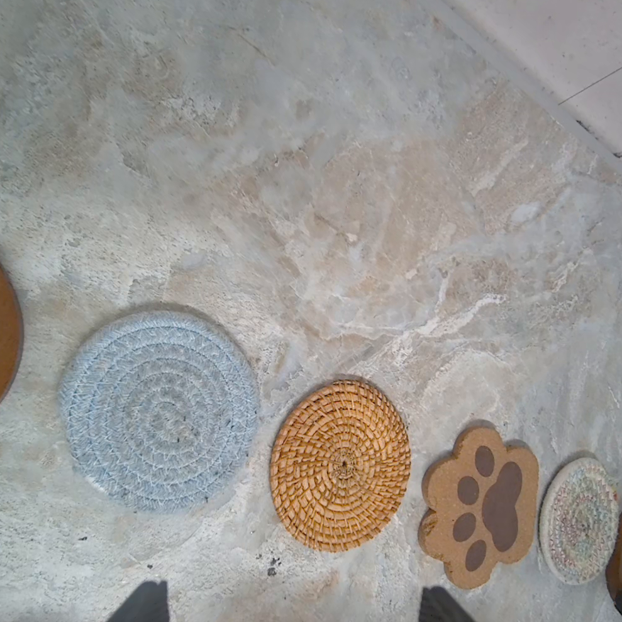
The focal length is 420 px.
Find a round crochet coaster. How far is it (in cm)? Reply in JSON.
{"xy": [158, 390], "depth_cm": 23.1}
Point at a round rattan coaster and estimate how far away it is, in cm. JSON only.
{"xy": [342, 450], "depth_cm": 27.9}
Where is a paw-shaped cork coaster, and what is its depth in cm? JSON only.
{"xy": [480, 487], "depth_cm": 32.7}
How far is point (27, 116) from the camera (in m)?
0.207
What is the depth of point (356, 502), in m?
0.284
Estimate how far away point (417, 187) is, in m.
0.303
